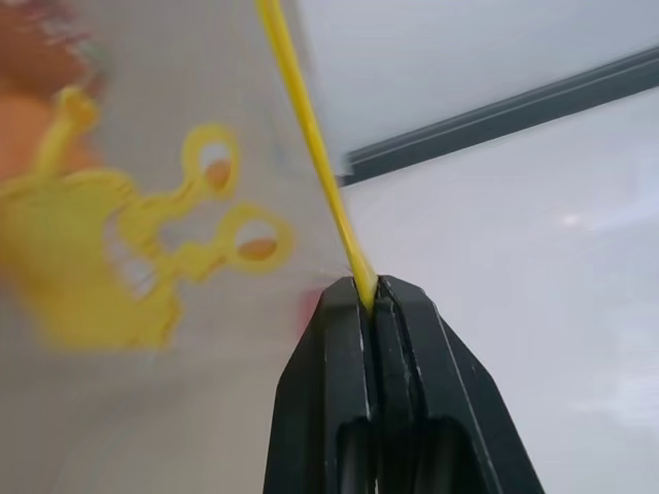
distance camera the spot at pixel (384,338)
(Unit: centimetres) Number only.
Answer:
7
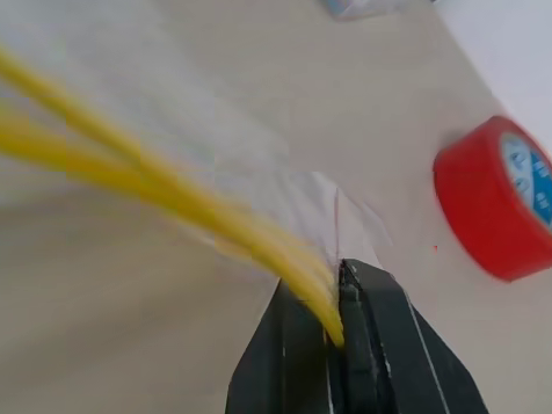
distance camera the spot at pixel (502,225)
(Unit: centimetres) Number only.
Answer:
28
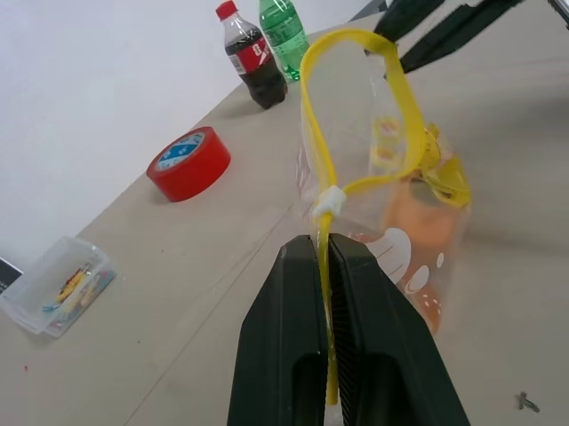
distance camera the spot at pixel (388,19)
(Unit: centimetres) Number only.
Answer:
17
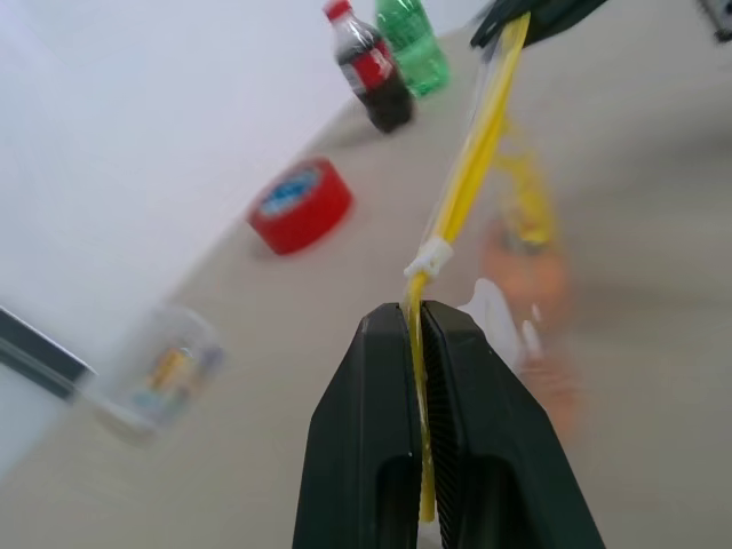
distance camera the spot at pixel (436,327)
(Unit: centimetres) Number only.
Answer:
8
